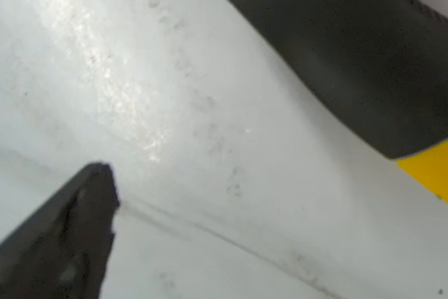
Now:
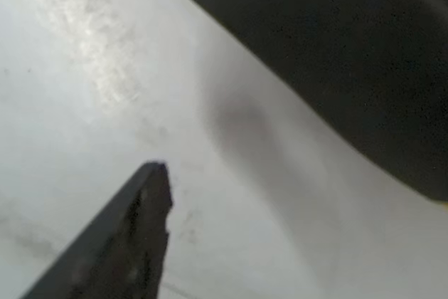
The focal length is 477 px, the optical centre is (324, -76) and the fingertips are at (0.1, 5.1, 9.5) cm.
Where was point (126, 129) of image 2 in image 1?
[183, 99]
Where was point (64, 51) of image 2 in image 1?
[135, 39]
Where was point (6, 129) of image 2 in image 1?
[93, 105]
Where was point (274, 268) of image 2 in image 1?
[306, 216]
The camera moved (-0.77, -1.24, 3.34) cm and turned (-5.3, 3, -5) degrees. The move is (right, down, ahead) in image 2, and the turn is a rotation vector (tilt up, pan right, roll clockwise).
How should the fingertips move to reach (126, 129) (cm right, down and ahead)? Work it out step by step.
Same point in image 1: (183, 99)
Lens distortion: small
Without the rotation = (183, 99) rotated by (5.3, -3, 5) degrees = (147, 39)
Parallax in y = 39 - 129 = -90 px
Pixels from centre = 39 - (-76) = 115 px
Depth = (focal length * move down - pixels from centre * move ahead) / parallax = (477 * (-1.24) - 115 * 3.34) / (-90) = (-591.48 - 384.1) / (-90) = -975.58 / (-90) = 10.8 cm
Right of the camera ~ -4.5 cm
Down from the camera ~ 4.3 cm
From the fingertips = (right, down, depth) - fingertips = (-4.5, 4.3, 10.8) - (0.1, 5.1, 9.5) = (-4.6, -0.8, 1.3) cm
Is that point where the fingertips would close? maybe
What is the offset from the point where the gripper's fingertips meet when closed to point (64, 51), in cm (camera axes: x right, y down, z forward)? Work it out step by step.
Same point in image 1: (135, 39)
Lens distortion: small
Without the rotation = (135, 39) rotated by (5.3, -3, 5) degrees = (101, -23)
Parallax in y = -23 - 51 = -74 px
Pixels from centre = -23 - (-76) = 53 px
Depth = (focal length * move down - pixels from centre * move ahead) / parallax = (477 * (-1.24) - 53 * 3.34) / (-74) = (-591.48 - 177.02) / (-74) = -768.5 / (-74) = 10.4 cm
Right of the camera ~ -5.7 cm
Down from the camera ~ 2.6 cm
From the fingertips = (right, down, depth) - fingertips = (-5.7, 2.6, 10.4) - (0.1, 5.1, 9.5) = (-5.8, -2.5, 0.9) cm
Is that point where the fingertips would close? no
